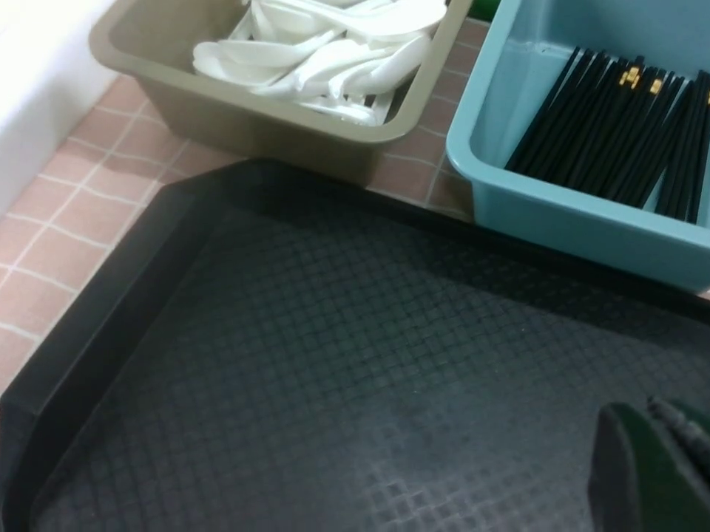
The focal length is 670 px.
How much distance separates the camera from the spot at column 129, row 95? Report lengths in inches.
Approx. 21.9 inches.

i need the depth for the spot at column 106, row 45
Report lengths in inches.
Approx. 17.7 inches.

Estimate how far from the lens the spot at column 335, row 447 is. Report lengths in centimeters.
Approx. 39.4 centimeters.

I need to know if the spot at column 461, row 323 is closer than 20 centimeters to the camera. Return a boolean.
False

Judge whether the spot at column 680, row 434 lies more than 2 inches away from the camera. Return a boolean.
True

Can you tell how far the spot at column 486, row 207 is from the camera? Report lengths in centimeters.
Approx. 44.7 centimeters.

